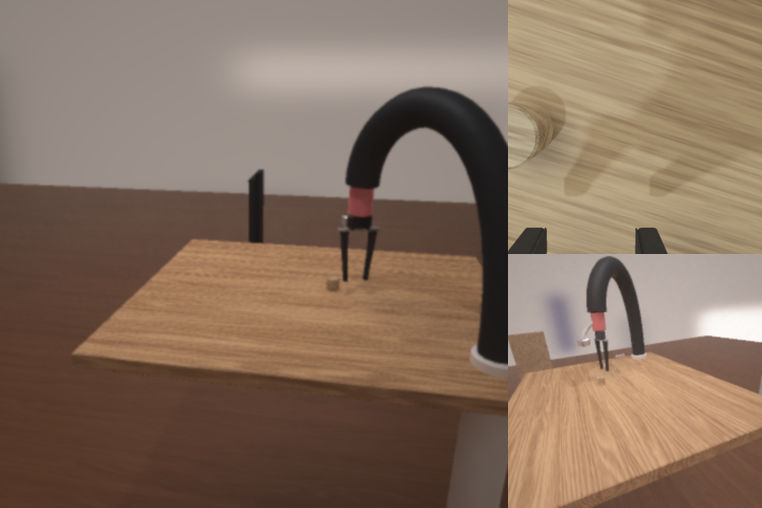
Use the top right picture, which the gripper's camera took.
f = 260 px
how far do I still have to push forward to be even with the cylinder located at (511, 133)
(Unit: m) 0.010
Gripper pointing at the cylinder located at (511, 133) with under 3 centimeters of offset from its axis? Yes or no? no
